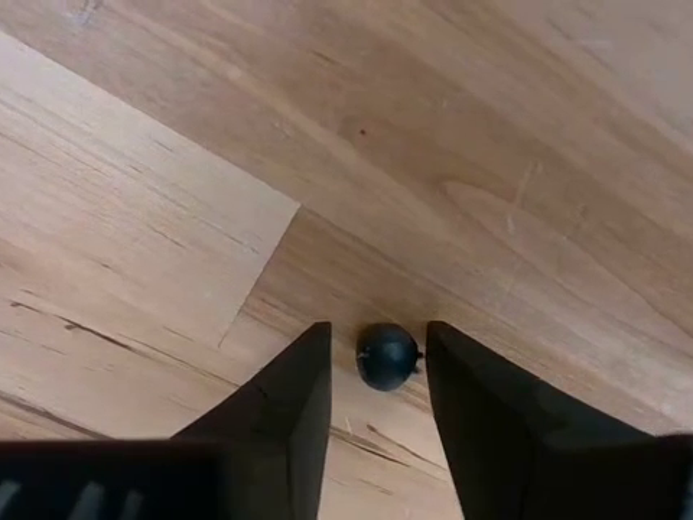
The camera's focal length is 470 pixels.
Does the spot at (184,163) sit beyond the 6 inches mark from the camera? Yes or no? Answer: No.
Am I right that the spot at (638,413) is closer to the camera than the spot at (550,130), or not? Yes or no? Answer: No.
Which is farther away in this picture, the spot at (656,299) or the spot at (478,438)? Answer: spot at (656,299)
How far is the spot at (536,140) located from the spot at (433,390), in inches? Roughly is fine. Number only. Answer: 2
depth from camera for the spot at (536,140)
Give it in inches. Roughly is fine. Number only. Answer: 4
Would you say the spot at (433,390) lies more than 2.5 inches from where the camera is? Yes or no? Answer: Yes.
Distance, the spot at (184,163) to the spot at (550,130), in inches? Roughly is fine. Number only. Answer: 3
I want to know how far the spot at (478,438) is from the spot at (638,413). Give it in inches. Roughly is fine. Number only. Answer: 3
